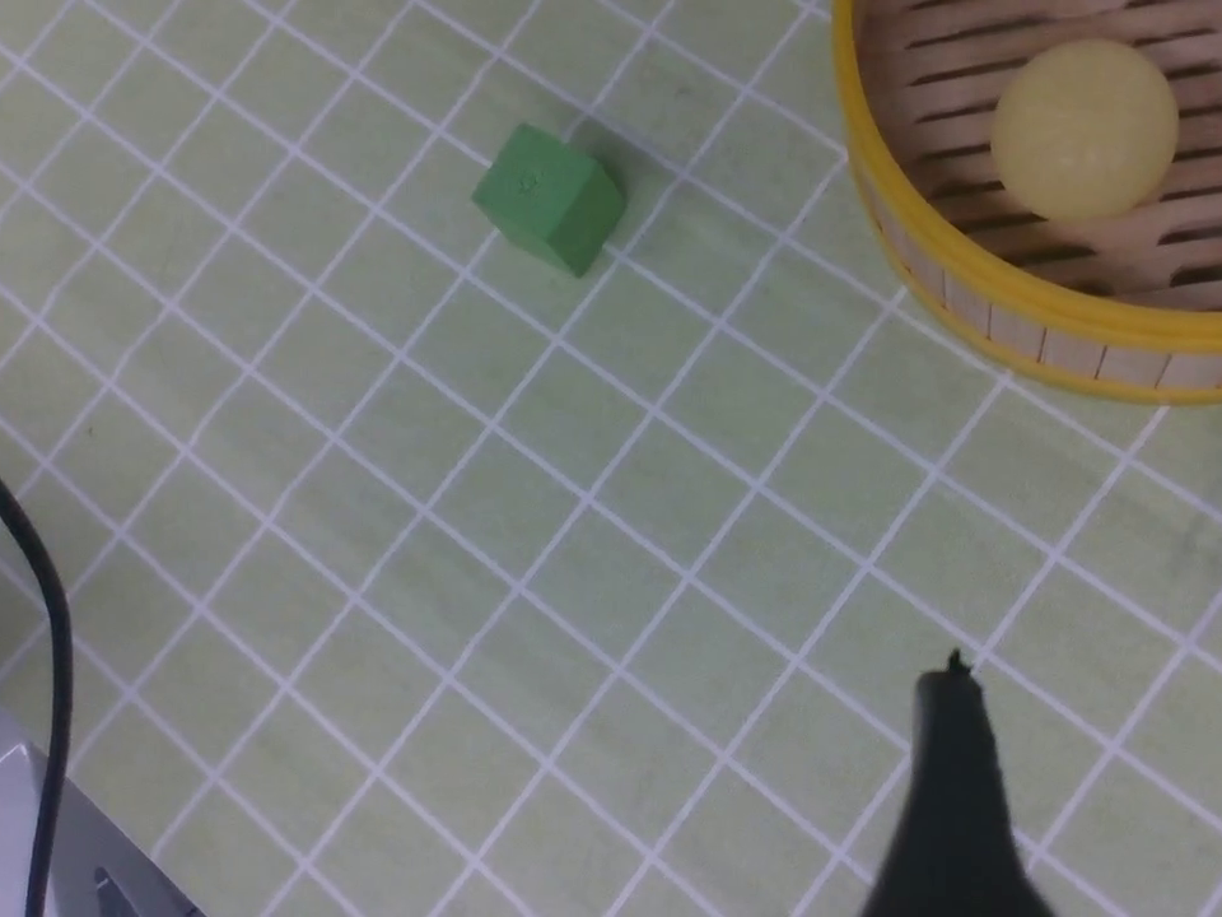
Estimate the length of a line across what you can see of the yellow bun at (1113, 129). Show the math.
Actual span ≈ 5.4 cm
Endpoints: (993, 129), (1178, 129)
Span in pixels = 1178 − 993 = 185 px
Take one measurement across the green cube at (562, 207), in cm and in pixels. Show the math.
Actual span ≈ 4.7 cm
Endpoints: (492, 164), (608, 235)
Span in pixels = √((608 − 492)² + (235 − 164)²) = 136 px
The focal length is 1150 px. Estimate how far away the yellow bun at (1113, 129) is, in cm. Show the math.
Depth = focal length × actual span ÷ span in pixels = 1150 × 5.4 ÷ 185 = 33.6 cm
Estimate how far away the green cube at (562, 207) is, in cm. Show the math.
Depth = focal length × actual span ÷ span in pixels = 1150 × 4.7 ÷ 136 = 39.7 cm
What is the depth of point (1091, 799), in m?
0.359
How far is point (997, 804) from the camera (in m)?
0.089
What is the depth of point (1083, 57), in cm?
34.7
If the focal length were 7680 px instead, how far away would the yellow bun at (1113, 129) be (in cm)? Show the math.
Depth = focal length × actual span ÷ span in pixels = 7680 × 5.4 ÷ 185 = 224.2 cm
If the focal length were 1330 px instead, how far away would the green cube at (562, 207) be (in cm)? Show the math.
Depth = focal length × actual span ÷ span in pixels = 1330 × 4.7 ÷ 136 = 46.0 cm
